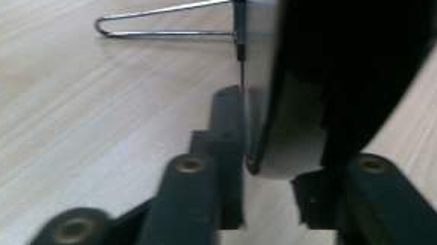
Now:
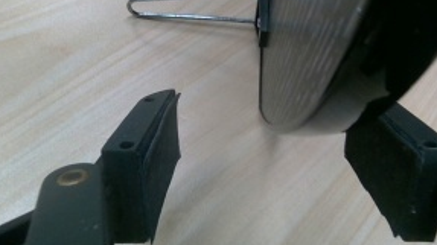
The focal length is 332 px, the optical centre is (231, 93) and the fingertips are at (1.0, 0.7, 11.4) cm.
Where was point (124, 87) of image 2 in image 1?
[93, 115]
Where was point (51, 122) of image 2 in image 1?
[13, 160]
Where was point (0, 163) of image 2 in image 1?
out of view
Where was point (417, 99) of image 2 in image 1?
[413, 106]
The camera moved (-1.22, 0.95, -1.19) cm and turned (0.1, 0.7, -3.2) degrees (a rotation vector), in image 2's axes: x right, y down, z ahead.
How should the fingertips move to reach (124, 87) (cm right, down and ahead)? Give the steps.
Same point in image 1: (93, 115)
Lens distortion: small
With the camera's turn undone = (93, 115) rotated by (-0.1, -0.7, 3.2) degrees = (87, 108)
Shift in x = 87 - 124 = -37 px
Pixels from centre = 87 - 231 = -144 px
Depth = (focal length * move right - pixels from centre * move ahead) / shift = (332 * (-1.22) - (-144) * (-1.19)) / (-37) = (-405.04 - 171.36) / (-37) = -576.4 / (-37) = 15.6 cm
Right of the camera = (x - centre x) * depth / focal length = (124 - 231) * 15.6 / 332 = -5.0 cm
Down from the camera = (y - centre y) * depth / focal length = (87 - 93) * 15.6 / 332 = -0.3 cm
Offset = (right, down, depth) - fingertips = (-5.0, -0.3, 15.6) - (1.0, 0.7, 11.4) = (-6.0, -1.0, 4.2) cm
Between the fingers? no
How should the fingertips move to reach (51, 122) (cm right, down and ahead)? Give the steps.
Same point in image 1: (13, 160)
Lens distortion: small
With the camera's turn undone = (13, 160) rotated by (-0.1, -0.7, 3.2) degrees = (4, 149)
Shift in x = 4 - 51 = -47 px
Pixels from centre = 4 - 231 = -227 px
Depth = (focal length * move right - pixels from centre * move ahead) / shift = (332 * (-1.22) - (-227) * (-1.19)) / (-47) = (-405.04 - 270.13) / (-47) = -675.17 / (-47) = 14.4 cm
Right of the camera = (x - centre x) * depth / focal length = (51 - 231) * 14.4 / 332 = -7.8 cm
Down from the camera = (y - centre y) * depth / focal length = (122 - 93) * 14.4 / 332 = 1.3 cm
Offset = (right, down, depth) - fingertips = (-7.8, 1.3, 14.4) - (1.0, 0.7, 11.4) = (-8.8, 0.6, 3.0) cm
Between the fingers? no
